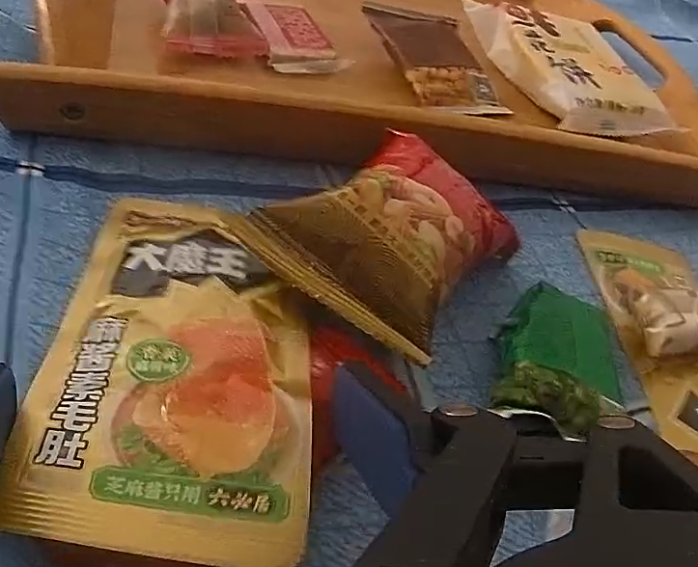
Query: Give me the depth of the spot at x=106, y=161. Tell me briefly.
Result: I'd say 23.4cm.
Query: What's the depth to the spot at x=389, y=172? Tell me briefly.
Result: Estimated at 21.5cm.
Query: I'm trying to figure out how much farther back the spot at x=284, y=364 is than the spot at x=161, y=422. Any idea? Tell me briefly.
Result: That's about 2.2cm.
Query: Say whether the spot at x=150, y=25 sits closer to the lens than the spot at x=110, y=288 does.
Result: no
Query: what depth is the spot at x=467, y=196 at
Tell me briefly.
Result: 22.5cm from the camera.
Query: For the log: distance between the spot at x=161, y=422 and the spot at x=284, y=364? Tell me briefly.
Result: About 3.3cm, straight-line.
